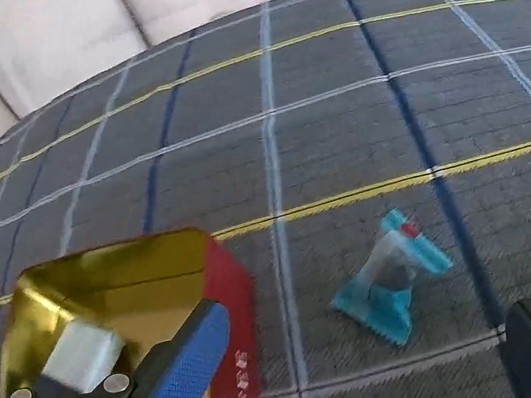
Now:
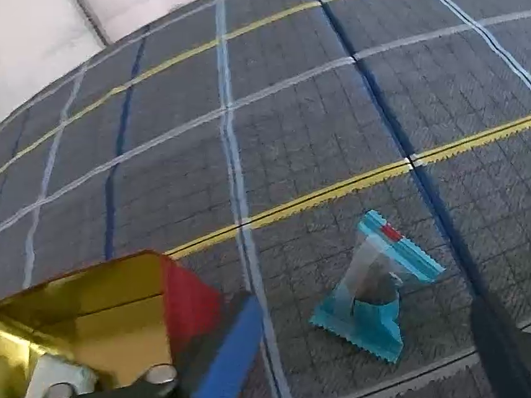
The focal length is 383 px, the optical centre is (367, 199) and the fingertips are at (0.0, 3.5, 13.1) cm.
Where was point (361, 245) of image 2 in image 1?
[382, 238]
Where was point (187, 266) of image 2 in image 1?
[225, 248]
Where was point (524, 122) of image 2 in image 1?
out of view
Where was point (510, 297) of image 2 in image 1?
[511, 296]
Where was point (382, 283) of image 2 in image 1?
[398, 273]
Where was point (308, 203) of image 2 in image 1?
[337, 202]
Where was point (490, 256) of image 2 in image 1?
[496, 259]
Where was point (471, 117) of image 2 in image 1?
[489, 136]
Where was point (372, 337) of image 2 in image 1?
[384, 321]
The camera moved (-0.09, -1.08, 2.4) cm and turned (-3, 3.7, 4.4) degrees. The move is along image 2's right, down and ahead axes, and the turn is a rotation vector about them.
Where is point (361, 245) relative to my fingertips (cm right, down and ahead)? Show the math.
In image 1: (382, 238)
Lens distortion: small
Without the rotation = (382, 238) rotated by (3, -3.7, -4.4) degrees = (359, 218)
Disparity in y = 218 − 245 = -27 px
Pixels from centre = 218 − 199 = 19 px
Depth = (focal length × move down − pixels from centre × move ahead) / disparity = (383 × (-1.08) − 19 × 2.4) / (-27) = (-413.64 − 45.6) / (-27) = -459.24 / (-27) = 17.0 cm
Right of the camera = (x − centre x) × depth / focal length = (361 − 367) × 17.0 / 383 = -0.3 cm
Down from the camera = (y − centre y) × depth / focal length = (245 − 199) × 17.0 / 383 = 2.0 cm
Offset = (right, down, depth) − fingertips = (-0.3, 2.0, 17.0) − (0.0, 3.5, 13.1) = (-0.3, -1.5, 3.9) cm
Between the fingers? no
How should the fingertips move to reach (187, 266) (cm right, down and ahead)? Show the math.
In image 1: (225, 248)
Lens distortion: large, but it mostly cancels out here
Without the rotation = (225, 248) rotated by (3, -3.7, -4.4) degrees = (201, 241)
Disparity in y = 241 − 266 = -25 px
Pixels from centre = 241 − 199 = 42 px
Depth = (focal length × move down − pixels from centre × move ahead) / disparity = (383 × (-1.08) − 42 × 2.4) / (-25) = (-413.64 − 100.8) / (-25) = -514.44 / (-25) = 20.6 cm
Right of the camera ≈ -10.6 cm
Down from the camera ≈ 4.0 cm
Offset = (right, down, depth) − fingertips = (-10.6, 4.0, 20.6) − (0.0, 3.5, 13.1) = (-10.6, 0.5, 7.5) cm
Between the fingers? no
